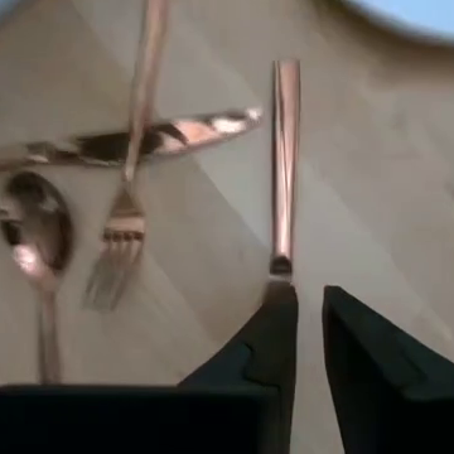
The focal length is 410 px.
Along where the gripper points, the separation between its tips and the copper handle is 0.119 metres.
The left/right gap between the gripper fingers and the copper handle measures 0.006 metres to the left.
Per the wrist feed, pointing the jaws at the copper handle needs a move up.
